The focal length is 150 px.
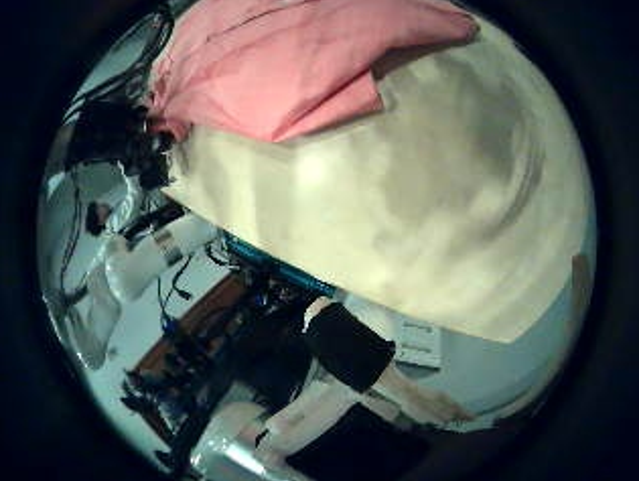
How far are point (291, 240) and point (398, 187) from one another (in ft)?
0.484

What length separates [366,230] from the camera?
0.512 feet

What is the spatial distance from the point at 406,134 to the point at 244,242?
0.370 meters

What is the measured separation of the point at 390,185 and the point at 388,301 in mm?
154

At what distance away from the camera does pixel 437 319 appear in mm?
176

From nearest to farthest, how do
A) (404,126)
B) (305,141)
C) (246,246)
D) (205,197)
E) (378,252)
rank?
(404,126) → (305,141) → (378,252) → (205,197) → (246,246)

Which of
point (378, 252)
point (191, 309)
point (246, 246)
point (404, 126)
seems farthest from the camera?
point (191, 309)

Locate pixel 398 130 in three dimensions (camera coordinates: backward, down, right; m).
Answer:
(-0.097, -0.087, 0.064)

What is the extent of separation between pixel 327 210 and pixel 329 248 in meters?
0.050

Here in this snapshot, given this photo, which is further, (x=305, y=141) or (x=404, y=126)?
(x=305, y=141)

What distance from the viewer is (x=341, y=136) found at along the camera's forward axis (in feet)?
0.386

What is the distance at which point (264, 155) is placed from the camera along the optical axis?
156mm

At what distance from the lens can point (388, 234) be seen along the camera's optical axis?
0.485 ft

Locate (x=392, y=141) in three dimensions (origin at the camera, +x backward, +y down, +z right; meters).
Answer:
(-0.103, -0.081, 0.060)

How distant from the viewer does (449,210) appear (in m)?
0.110

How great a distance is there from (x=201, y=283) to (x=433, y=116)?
1.907 metres

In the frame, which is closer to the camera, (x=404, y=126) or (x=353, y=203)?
(x=404, y=126)

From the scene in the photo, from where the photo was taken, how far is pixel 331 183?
14.5cm

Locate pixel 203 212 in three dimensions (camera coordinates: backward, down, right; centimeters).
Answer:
(-28.1, -6.1, -25.4)

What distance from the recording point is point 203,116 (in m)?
0.127

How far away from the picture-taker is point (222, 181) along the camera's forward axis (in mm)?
209

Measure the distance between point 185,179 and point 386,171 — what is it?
0.396 m

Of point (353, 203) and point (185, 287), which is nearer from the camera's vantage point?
point (353, 203)
